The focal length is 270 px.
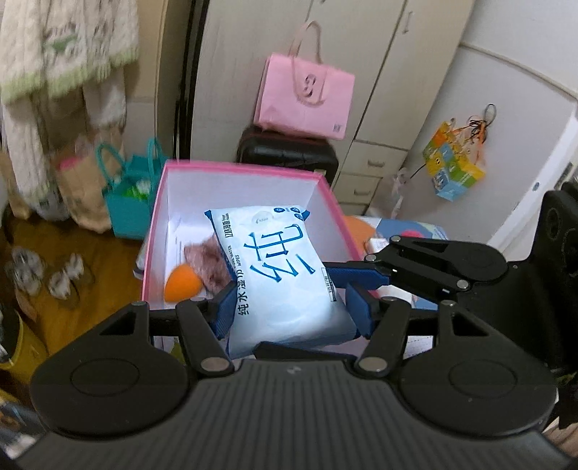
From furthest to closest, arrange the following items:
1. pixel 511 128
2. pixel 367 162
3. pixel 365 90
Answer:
pixel 367 162, pixel 365 90, pixel 511 128

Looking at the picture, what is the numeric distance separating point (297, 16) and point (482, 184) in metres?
0.902

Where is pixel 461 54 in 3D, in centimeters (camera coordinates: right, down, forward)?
(78.4, -78.0, 88.4)

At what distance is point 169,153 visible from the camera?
113.5 centimetres

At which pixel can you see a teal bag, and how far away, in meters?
(126,203), 0.777 meters

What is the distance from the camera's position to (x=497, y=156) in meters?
0.752

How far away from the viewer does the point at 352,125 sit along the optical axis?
43.12 inches

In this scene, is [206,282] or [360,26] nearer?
[206,282]

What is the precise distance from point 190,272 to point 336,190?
3.803ft

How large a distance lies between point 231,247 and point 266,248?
0.073 feet

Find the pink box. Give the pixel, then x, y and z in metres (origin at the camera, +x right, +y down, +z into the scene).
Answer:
[238, 170], at (-0.065, -0.064, 0.323)

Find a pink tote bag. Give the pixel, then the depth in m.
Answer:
(303,98), 0.850 m

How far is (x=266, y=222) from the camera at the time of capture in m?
0.179

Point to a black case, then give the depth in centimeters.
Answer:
[289, 154], 89.1 centimeters

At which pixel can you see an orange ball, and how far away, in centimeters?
[182,286], 27.0 centimeters

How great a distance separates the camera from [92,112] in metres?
0.765

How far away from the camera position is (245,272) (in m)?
0.154

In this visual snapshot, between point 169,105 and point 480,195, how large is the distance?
53.10 inches

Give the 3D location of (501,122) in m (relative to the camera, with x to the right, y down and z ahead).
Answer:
(0.774, -0.369, 0.719)

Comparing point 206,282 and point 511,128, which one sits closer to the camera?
point 206,282

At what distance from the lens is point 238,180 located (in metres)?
0.331

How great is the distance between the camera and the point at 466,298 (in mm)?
120
